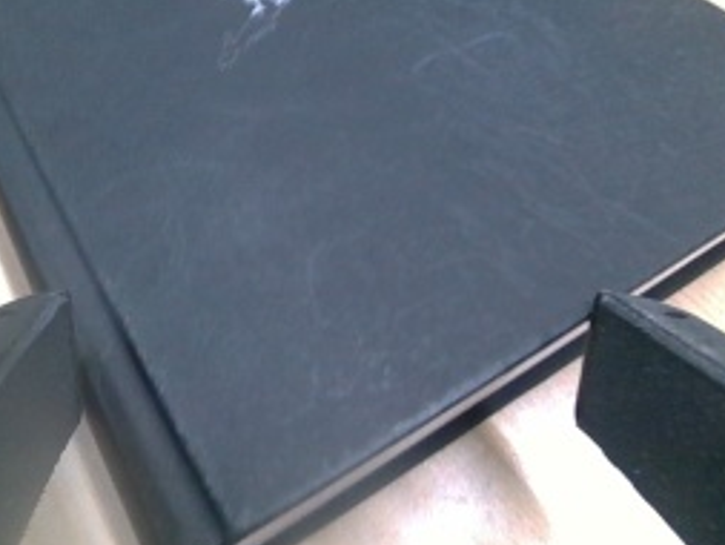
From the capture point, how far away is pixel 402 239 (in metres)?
0.099

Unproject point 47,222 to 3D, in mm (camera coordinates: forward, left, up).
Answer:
(104, 56, 9)

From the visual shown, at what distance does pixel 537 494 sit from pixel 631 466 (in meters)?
0.042

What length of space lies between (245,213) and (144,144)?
27mm

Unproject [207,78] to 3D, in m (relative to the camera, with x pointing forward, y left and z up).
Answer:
(0.122, 0.031, 0.039)

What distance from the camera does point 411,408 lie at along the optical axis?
0.320ft

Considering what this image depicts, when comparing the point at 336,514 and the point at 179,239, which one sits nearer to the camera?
the point at 179,239

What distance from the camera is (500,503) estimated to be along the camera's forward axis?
0.124 meters

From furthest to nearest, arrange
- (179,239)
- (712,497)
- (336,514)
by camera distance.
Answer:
1. (336,514)
2. (179,239)
3. (712,497)

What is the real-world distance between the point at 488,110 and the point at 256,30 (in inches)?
2.08

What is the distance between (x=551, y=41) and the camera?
0.410 feet

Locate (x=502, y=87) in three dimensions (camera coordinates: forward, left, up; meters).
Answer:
(0.117, -0.025, 0.033)

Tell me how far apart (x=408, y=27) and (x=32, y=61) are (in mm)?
82

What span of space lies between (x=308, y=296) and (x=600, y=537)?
75 millimetres

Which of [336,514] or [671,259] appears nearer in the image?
[671,259]

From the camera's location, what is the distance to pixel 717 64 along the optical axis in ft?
0.440

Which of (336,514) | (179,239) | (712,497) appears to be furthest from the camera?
(336,514)

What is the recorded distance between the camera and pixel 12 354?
0.069m

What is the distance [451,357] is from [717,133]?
68 millimetres

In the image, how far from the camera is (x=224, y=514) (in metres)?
0.089

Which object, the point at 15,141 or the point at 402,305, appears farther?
the point at 15,141

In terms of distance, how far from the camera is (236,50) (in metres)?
0.127

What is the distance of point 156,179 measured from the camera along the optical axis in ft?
0.349
